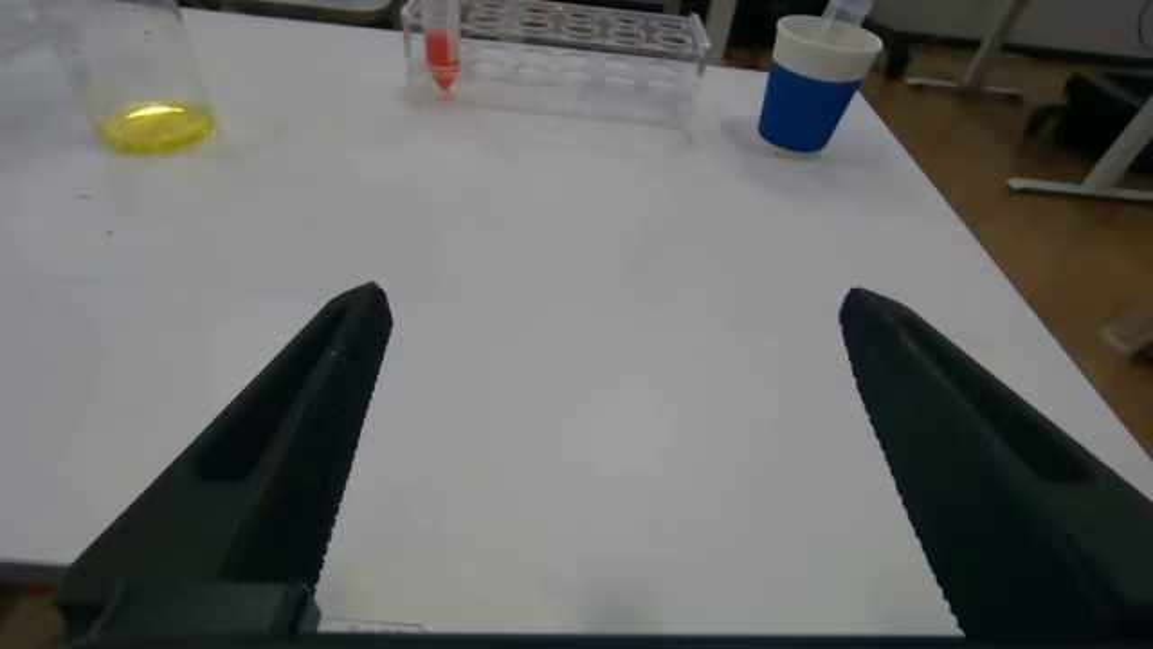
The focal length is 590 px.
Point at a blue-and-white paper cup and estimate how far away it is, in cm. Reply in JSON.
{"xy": [818, 71], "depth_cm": 43.0}
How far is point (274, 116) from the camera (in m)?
0.457
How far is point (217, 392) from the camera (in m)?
0.265
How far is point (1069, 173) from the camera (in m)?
2.180
